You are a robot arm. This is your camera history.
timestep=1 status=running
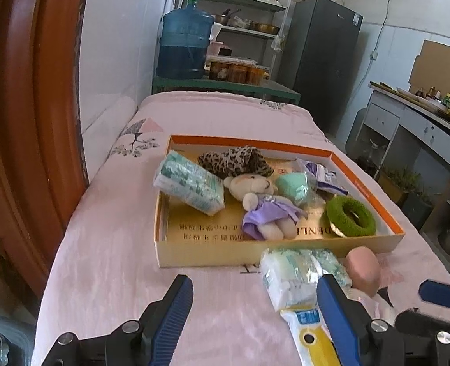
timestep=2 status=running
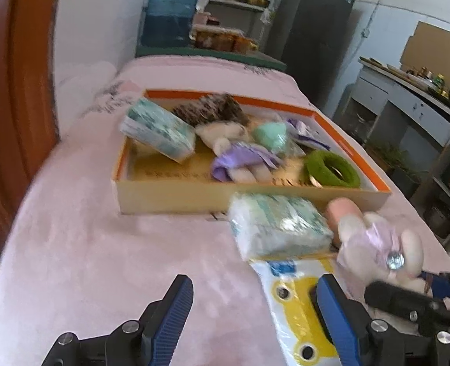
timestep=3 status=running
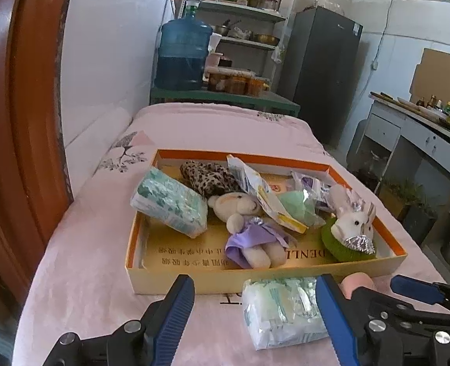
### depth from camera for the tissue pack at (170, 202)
The range from the camera to the tissue pack at (170, 202) is 22.7 cm.

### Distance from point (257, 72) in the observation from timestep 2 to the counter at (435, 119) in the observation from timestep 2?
Measured in 3D, the distance from the counter at (435, 119) in the observation from timestep 2 to point (257, 72) in the observation from timestep 2 is 98.6 cm.

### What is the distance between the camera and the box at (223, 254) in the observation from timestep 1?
The range from the camera to the box at (223, 254) in the observation from timestep 1 is 20.6 cm.

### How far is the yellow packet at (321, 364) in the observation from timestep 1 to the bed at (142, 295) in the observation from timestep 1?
In the real scene, the yellow packet at (321, 364) in the observation from timestep 1 and the bed at (142, 295) in the observation from timestep 1 are separated by 15.2 cm, point to point.

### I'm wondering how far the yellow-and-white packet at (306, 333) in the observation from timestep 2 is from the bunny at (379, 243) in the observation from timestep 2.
Straight-line distance, the bunny at (379, 243) in the observation from timestep 2 to the yellow-and-white packet at (306, 333) in the observation from timestep 2: 8.0 cm.

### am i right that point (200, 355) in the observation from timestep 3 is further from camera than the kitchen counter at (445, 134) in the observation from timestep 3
no

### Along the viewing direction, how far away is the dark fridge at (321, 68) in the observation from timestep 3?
From where the picture was taken, the dark fridge at (321, 68) in the observation from timestep 3 is about 203.5 cm away.

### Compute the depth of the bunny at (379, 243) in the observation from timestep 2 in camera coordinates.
The estimated depth of the bunny at (379, 243) in the observation from timestep 2 from the camera is 13.7 cm.

